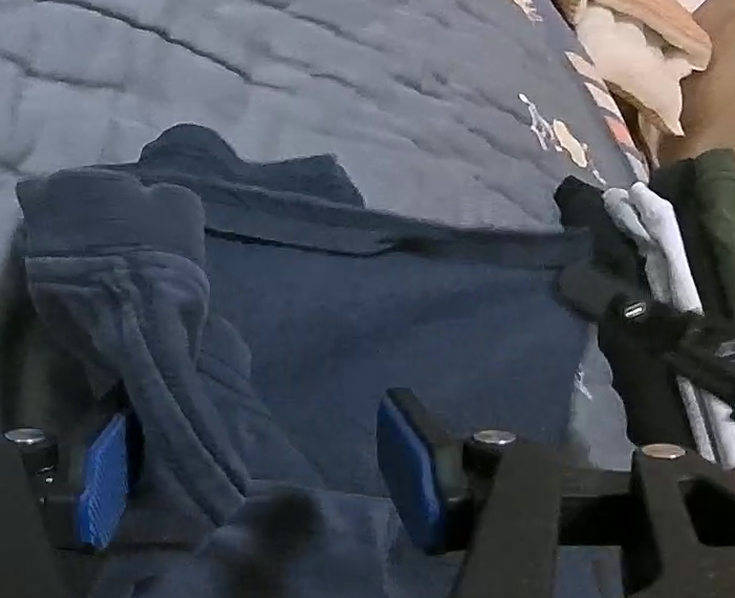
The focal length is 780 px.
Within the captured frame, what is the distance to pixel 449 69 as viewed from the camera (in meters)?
0.61

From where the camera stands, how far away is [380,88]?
19.53 inches

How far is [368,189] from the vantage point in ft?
1.39

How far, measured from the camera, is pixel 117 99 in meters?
0.32

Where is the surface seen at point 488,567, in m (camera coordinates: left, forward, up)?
(-0.012, 0.074, -0.027)

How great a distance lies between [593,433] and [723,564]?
42.6 centimetres

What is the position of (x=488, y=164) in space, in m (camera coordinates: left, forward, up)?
(-0.090, 0.568, 0.098)

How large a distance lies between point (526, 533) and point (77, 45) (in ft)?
0.98

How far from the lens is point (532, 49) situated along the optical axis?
2.880ft

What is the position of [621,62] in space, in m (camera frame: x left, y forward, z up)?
(-0.531, 1.494, 0.467)

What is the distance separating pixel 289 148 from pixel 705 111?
5.000ft

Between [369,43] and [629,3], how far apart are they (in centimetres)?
120.8

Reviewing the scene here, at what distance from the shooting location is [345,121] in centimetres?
44.8

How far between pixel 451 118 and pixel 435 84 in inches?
1.20

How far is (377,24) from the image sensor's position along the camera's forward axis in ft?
1.82

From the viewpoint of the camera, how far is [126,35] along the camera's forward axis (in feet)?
1.11

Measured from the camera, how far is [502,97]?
0.67 m
